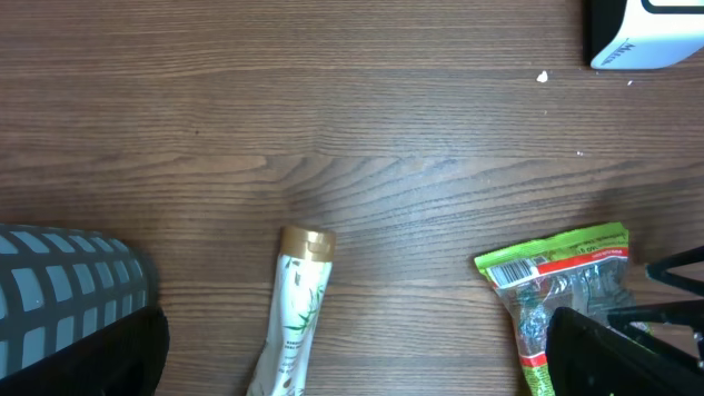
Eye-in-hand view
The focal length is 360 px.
From where the camera is, is the spot at <320, 294> the more distant one compared to the spot at <529, 346>?
(A) No (B) Yes
B

please estimate depth for the spot at <345, 53>
(A) 17.2 centimeters (B) 36.3 centimeters
B

Tell me the distance from the camera to the spot at <338, 151>.
(A) 35.7 centimeters (B) 22.6 centimeters
A

Estimate the distance between the camera and the spot at <278, 62>.
(A) 36.2 centimeters (B) 23.8 centimeters
A

Need depth of the spot at <662, 105> from the camera.
(A) 105.1 centimeters (B) 36.1 centimeters (C) 61.6 centimeters
B

Roughly how far is the spot at <320, 294> from the spot at <491, 175> in the actual scene?
(A) 9.6 centimeters (B) 20.0 centimeters
B

What is the distance between the camera and the spot at <491, 175>?
(A) 81.0 centimeters (B) 53.7 centimeters (C) 35.6 centimeters (D) 122.2 centimeters
C

